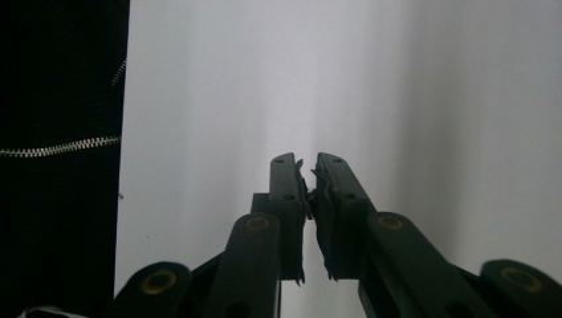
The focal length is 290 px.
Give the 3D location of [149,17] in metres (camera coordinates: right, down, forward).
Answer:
(-0.073, -0.078, 0.159)

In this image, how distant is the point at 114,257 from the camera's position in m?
0.181

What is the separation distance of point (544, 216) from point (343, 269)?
0.156 m

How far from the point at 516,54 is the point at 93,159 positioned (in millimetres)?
258

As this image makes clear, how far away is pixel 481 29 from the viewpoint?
157 millimetres

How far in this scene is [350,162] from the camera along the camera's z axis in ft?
0.530

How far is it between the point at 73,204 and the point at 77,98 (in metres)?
0.070

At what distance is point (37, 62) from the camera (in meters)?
0.193

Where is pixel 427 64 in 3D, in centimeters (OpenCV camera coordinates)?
(8.1, -5.2, 15.8)

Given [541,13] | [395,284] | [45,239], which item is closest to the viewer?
[395,284]

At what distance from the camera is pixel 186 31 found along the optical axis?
0.520ft

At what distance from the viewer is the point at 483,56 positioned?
15.8 centimetres

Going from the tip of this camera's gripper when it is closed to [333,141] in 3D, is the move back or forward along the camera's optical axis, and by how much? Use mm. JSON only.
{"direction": "forward", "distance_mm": 49}

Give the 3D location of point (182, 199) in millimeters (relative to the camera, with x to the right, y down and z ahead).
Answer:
(-56, 23, 164)

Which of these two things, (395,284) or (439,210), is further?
(439,210)

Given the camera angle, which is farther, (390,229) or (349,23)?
(349,23)

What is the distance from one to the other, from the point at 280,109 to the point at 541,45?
147mm

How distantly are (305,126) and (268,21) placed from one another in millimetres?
61

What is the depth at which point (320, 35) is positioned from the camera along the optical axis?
0.158 metres

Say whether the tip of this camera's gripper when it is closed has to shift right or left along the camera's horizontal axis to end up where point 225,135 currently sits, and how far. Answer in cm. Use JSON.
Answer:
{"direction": "left", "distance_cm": 3.9}

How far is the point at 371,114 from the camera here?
16.0 cm

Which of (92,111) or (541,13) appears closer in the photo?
(541,13)

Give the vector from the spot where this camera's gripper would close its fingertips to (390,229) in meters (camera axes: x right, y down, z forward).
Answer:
(0.017, 0.010, -0.045)

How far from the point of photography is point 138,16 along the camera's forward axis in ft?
0.521

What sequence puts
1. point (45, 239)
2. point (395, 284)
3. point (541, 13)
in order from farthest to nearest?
1. point (45, 239)
2. point (541, 13)
3. point (395, 284)

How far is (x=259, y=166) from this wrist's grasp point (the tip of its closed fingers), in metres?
0.054

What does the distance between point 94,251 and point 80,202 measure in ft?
0.108
